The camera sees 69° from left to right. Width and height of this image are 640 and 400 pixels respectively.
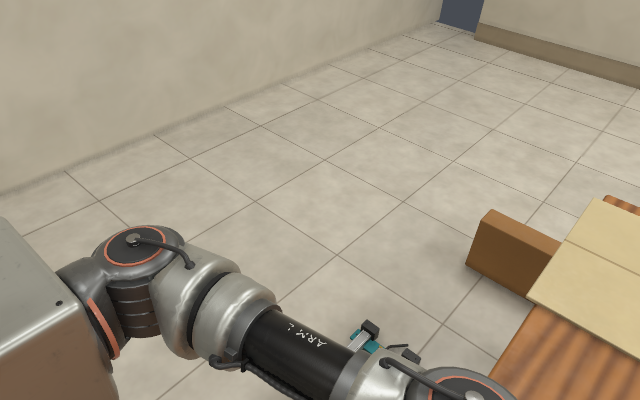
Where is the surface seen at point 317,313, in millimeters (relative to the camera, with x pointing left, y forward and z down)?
(11, 2020, 496)

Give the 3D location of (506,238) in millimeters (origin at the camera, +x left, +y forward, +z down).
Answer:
(-833, 2063, 172)

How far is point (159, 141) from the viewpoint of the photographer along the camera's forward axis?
3.032m

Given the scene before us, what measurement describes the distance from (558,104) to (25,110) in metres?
3.773

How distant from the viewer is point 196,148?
299.0 centimetres

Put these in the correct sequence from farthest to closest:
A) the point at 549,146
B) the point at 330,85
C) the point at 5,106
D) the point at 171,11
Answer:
the point at 330,85, the point at 549,146, the point at 171,11, the point at 5,106

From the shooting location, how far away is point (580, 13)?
417.7cm

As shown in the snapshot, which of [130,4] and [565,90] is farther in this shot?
[565,90]

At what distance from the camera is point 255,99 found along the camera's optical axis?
357.2 cm

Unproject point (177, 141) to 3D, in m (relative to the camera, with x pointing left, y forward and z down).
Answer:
(0.939, 3.044, -0.385)

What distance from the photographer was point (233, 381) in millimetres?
1752

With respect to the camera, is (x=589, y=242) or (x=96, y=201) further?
(x=96, y=201)

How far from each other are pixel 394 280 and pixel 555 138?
1.961m

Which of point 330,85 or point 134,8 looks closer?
point 134,8

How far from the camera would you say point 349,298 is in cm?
209.5

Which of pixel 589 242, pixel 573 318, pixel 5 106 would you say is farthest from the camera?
pixel 5 106

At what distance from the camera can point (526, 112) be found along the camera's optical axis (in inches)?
143.62

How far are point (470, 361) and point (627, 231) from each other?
82.9 cm

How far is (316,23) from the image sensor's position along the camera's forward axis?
3824mm

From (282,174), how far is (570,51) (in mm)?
3258

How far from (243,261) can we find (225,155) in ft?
3.101

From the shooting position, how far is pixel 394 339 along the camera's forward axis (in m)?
1.937

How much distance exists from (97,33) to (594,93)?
3886mm
